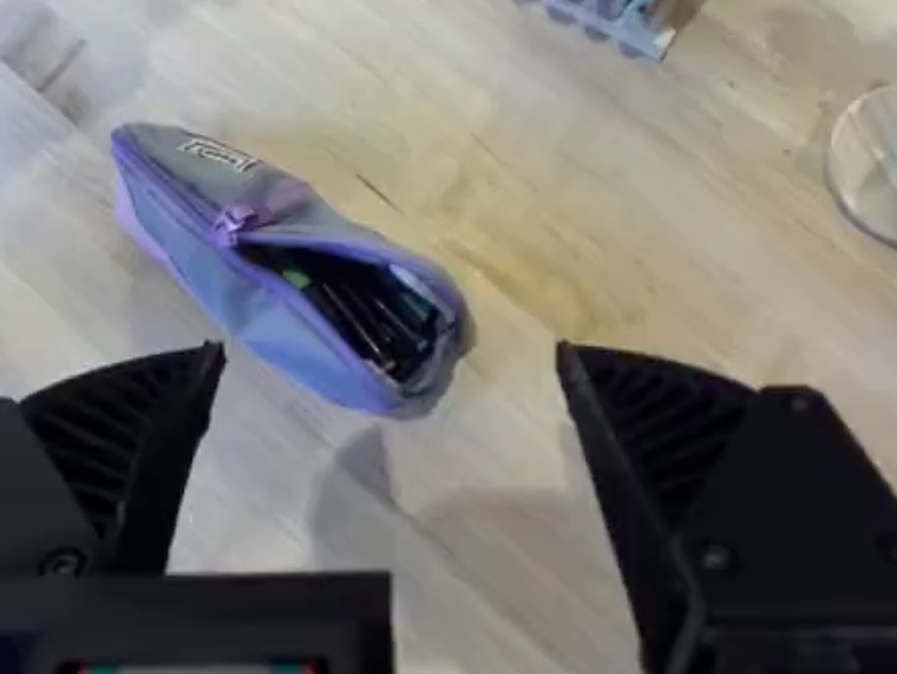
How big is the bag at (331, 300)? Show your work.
True size ≈ 20.9 cm
Opposite edges: (119, 168), (450, 375)
Size in the image = √((450 - 119)² + (375 - 168)²) = 390 px
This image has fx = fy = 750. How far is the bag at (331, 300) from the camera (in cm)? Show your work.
Distance from the camera = focal length × true size / size in the image = 750 × 20.9 / 390 = 40.2 cm
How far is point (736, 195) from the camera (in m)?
0.446
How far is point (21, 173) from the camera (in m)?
0.473
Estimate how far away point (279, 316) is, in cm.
35.7
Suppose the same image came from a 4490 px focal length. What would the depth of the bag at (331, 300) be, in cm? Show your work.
Distance from the camera = focal length × true size / size in the image = 4490 × 20.9 / 390 = 240.6 cm
